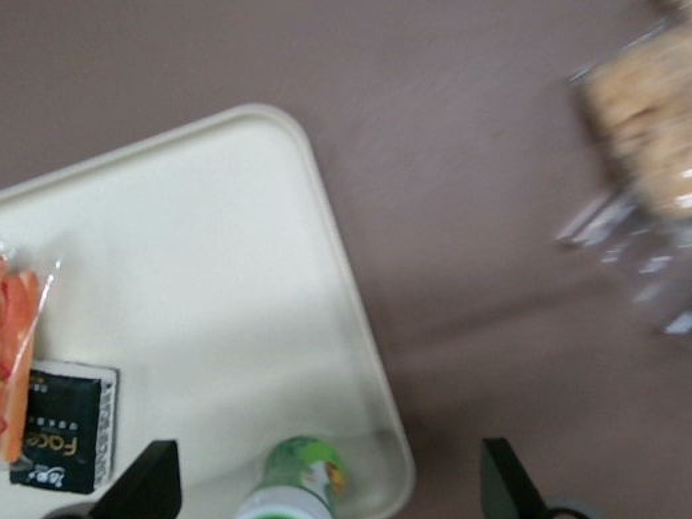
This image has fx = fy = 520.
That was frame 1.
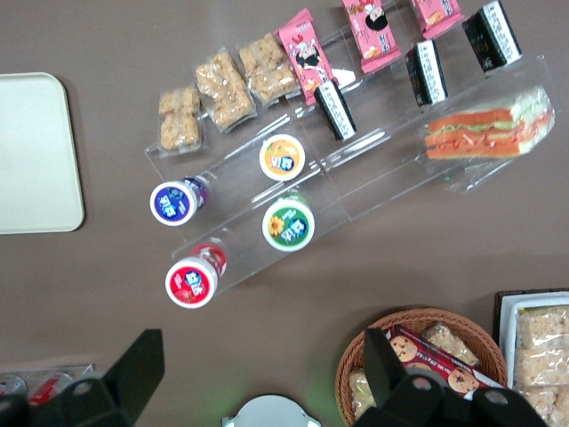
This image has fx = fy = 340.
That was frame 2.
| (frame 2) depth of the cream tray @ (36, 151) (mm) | 587 |
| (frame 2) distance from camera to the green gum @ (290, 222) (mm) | 362 |
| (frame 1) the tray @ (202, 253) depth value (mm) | 326 |
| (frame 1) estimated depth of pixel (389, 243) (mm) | 317 |
